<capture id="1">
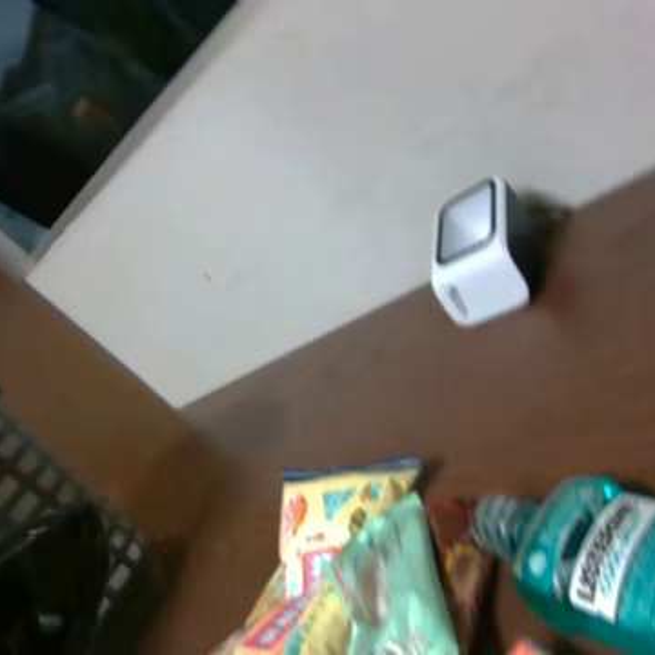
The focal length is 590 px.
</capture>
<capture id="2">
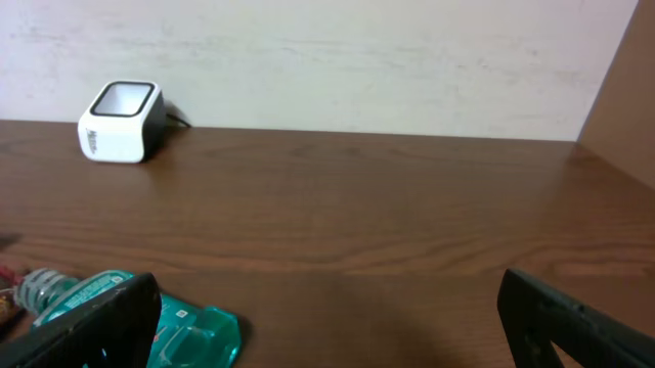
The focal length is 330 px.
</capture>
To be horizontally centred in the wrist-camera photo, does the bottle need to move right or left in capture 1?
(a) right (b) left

(b)

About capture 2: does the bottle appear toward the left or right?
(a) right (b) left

(b)

